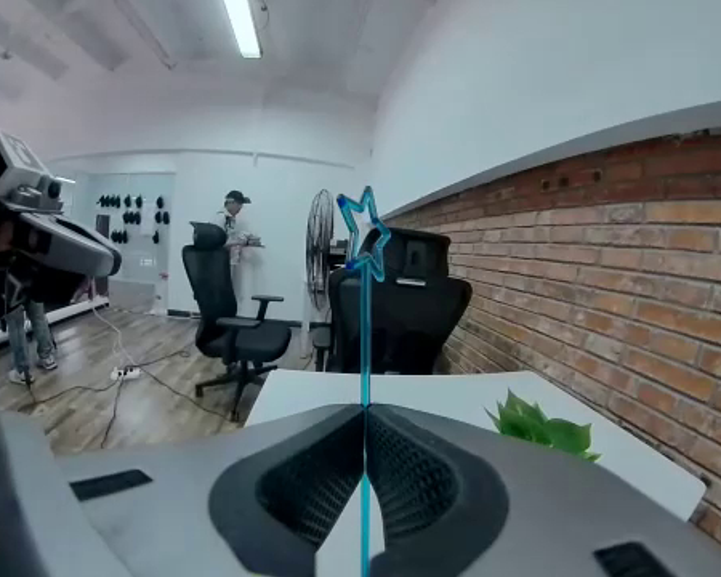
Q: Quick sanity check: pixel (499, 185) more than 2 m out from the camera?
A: No
